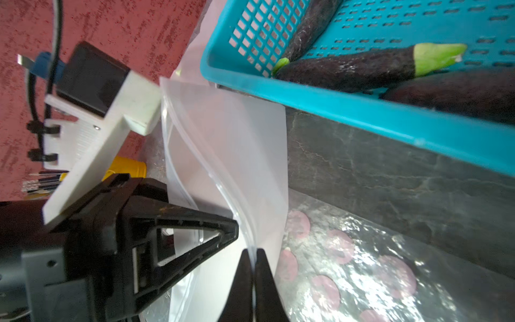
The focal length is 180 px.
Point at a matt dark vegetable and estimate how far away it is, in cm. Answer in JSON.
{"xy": [320, 10], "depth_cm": 21.0}
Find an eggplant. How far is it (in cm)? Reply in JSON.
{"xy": [353, 73], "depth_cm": 16.9}
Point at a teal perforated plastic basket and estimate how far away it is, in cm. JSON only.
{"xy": [256, 26], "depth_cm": 21.4}
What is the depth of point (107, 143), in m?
0.11
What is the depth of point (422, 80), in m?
0.13
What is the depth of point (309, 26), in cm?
21.5
